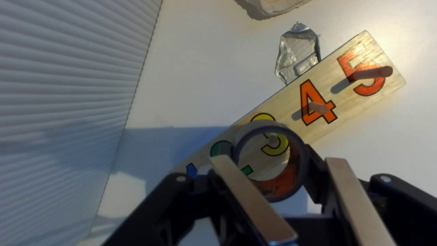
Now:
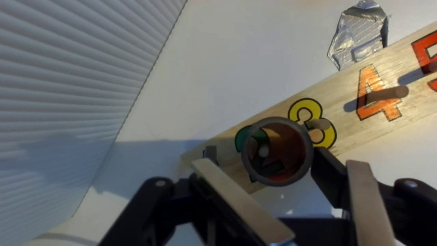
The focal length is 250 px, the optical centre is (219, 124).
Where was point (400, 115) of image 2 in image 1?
[336, 117]
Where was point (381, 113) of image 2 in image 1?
[322, 118]
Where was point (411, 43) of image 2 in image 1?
[337, 59]
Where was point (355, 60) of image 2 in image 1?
[298, 75]
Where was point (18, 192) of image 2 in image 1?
[42, 227]
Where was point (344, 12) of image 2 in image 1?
[283, 35]
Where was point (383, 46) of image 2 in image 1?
[318, 61]
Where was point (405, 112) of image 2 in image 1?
[339, 115]
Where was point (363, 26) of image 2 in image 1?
[300, 45]
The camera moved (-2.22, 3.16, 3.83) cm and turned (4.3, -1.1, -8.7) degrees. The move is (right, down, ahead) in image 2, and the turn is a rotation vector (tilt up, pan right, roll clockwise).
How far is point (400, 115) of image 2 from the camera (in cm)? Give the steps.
Match in image 1: (336, 117)
Lens distortion: small
Corrected for the turn = (336, 117) rotated by (-4.3, 1.1, 8.7) degrees = (341, 154)
Shift in x = 341 - 400 = -59 px
Pixels from centre = 341 - 219 = 122 px
Depth = (focal length × move right - pixels from centre × move ahead) / shift = (250 × (-2.22) - 122 × 3.83) / (-59) = (-555 - 467.26) / (-59) = -1022.26 / (-59) = 17.3 cm
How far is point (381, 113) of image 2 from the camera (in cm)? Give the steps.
Match in image 1: (322, 118)
Lens distortion: small
Corrected for the turn = (322, 118) rotated by (-4.3, 1.1, 8.7) degrees = (326, 153)
Shift in x = 326 - 381 = -55 px
Pixels from centre = 326 - 219 = 107 px
Depth = (focal length × move right - pixels from centre × move ahead) / shift = (250 × (-2.22) - 107 × 3.83) / (-55) = (-555 - 409.81) / (-55) = -964.81 / (-55) = 17.5 cm
